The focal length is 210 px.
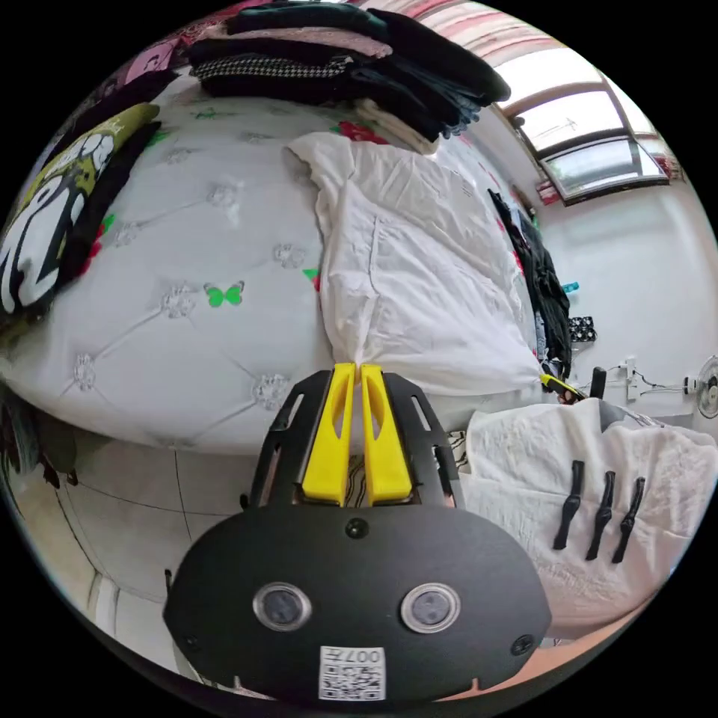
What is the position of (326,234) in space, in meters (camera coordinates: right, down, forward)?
(-0.055, -0.204, 0.289)

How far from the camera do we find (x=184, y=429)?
17.1 cm

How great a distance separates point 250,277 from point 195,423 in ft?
0.60

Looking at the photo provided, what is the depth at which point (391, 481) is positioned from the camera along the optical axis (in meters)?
0.07

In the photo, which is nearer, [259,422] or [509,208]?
[259,422]

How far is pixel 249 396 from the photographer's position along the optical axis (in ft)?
0.70

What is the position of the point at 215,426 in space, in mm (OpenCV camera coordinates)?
(-159, 67, 190)

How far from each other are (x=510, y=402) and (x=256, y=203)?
2.621 ft

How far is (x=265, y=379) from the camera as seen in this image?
22.5cm

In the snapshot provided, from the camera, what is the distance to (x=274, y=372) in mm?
231

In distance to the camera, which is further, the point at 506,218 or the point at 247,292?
the point at 506,218

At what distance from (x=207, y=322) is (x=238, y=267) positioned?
81mm

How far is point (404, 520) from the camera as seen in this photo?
0.05 metres

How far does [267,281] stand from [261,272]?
1.5 centimetres

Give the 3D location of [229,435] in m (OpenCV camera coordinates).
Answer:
(-0.146, 0.077, 0.197)

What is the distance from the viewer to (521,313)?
2.373 ft

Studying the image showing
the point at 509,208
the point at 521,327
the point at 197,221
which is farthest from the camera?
the point at 509,208

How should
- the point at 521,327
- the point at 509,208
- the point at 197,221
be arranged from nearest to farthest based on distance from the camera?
the point at 197,221 → the point at 521,327 → the point at 509,208

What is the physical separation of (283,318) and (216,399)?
123 mm

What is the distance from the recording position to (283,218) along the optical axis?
0.26 meters

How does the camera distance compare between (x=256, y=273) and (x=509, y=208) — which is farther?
(x=509, y=208)

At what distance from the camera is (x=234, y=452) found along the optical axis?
199 millimetres

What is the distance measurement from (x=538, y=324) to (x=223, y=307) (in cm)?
124.8
